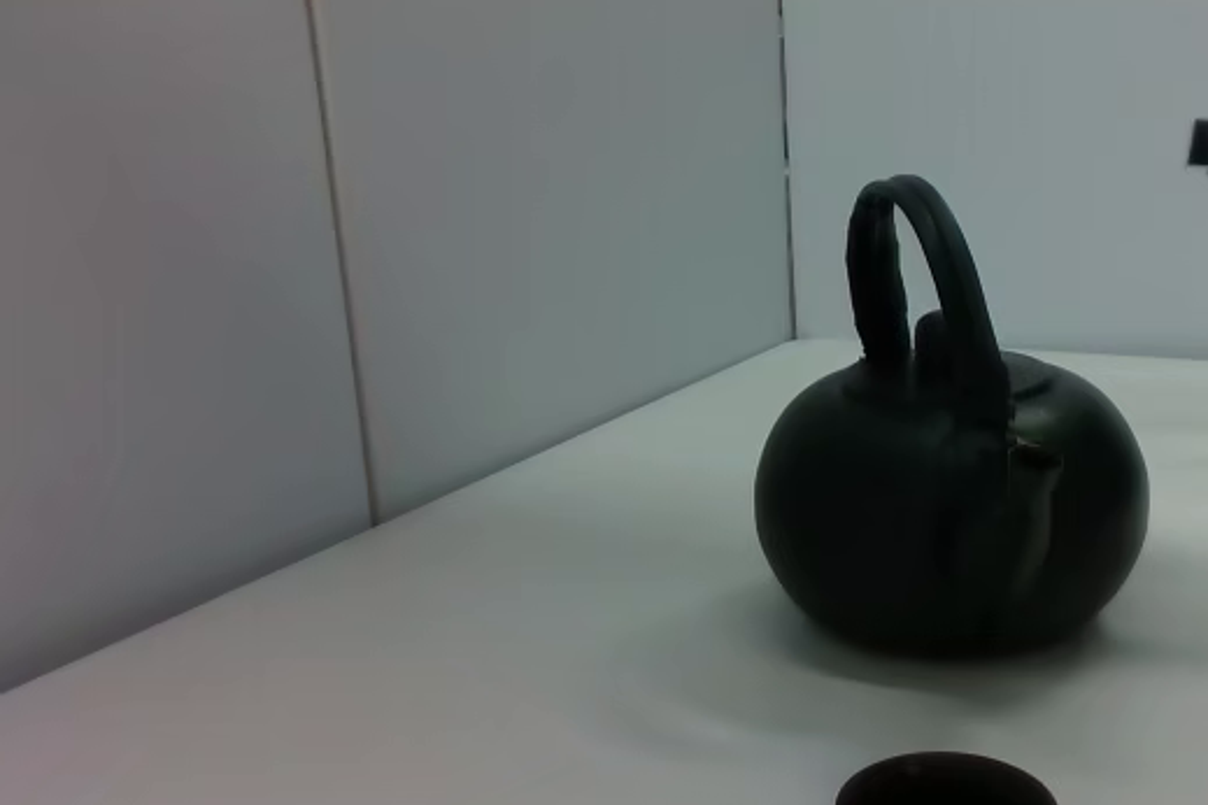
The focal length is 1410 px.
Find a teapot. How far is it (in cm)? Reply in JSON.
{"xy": [955, 485], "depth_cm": 42.9}
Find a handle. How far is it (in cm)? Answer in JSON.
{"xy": [876, 287], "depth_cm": 51.5}
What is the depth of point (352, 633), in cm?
52.4
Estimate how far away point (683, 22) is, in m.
0.810
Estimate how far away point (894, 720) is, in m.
0.431
